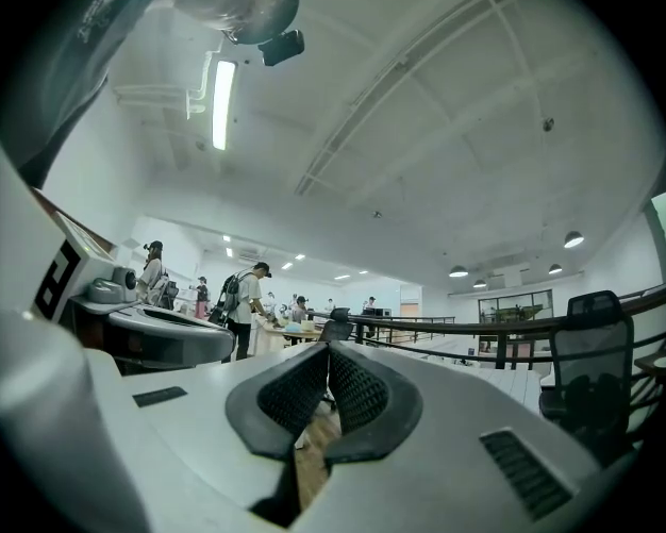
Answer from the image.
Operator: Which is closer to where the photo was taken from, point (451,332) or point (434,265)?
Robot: point (451,332)
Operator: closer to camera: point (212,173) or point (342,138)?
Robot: point (342,138)
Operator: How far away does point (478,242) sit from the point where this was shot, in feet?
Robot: 13
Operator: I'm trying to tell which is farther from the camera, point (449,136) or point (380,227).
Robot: point (380,227)
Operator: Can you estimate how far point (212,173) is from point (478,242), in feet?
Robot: 23
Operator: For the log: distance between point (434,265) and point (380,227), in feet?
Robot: 9
